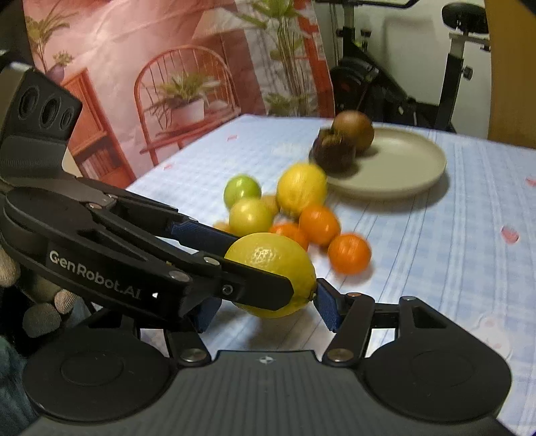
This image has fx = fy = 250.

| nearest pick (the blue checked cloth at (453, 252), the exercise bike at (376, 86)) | blue checked cloth |
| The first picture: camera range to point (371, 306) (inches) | 3.5 |
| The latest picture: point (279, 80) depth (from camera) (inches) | 38.1 |
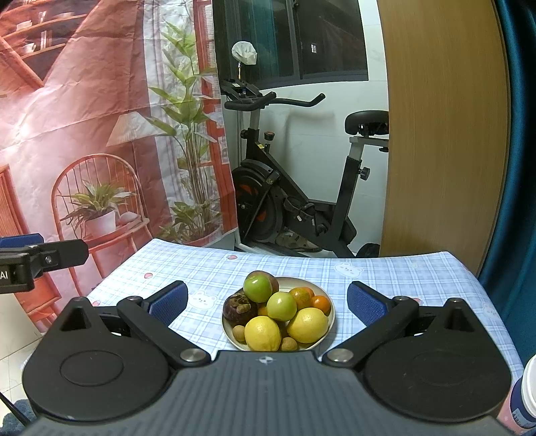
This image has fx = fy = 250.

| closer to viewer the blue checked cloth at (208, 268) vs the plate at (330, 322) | plate |
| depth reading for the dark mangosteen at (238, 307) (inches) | 14.8 |
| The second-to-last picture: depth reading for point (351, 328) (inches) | 2.9 |
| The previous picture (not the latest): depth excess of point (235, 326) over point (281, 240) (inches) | 2.1 |
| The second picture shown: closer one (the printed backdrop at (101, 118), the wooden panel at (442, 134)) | wooden panel |
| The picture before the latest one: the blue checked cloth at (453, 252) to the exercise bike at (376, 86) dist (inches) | 41.1 |
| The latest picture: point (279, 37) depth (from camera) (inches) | 51.9 |
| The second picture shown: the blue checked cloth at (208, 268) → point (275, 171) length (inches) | 30.2 |
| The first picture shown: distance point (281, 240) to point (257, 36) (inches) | 41.0 |
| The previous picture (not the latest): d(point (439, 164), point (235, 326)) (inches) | 11.8 |
